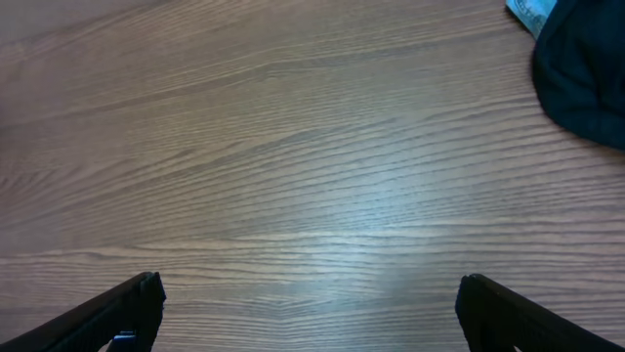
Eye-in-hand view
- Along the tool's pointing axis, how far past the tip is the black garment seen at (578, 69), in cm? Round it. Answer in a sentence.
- The forward distance from the fingertips along the tool axis to the black garment seen at (578, 69) is 23 cm.
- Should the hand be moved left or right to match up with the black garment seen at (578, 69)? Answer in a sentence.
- Relative to my fingers, the black garment seen at (578, 69) is on my right.
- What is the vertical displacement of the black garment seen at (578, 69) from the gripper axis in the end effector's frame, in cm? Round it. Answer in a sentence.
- Viewed through the wrist-mounted camera, the black garment seen at (578, 69) is displaced vertically from the gripper's boresight by 4 cm up.
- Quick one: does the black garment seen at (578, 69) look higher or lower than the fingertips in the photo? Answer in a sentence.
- In the photo, the black garment seen at (578, 69) appears higher than the fingertips.
